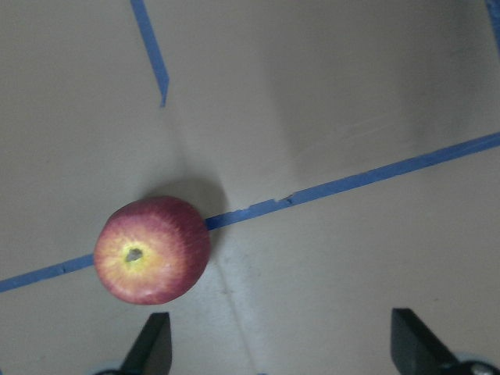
The straight-line distance between the gripper tips and the apple is 0.107 metres.
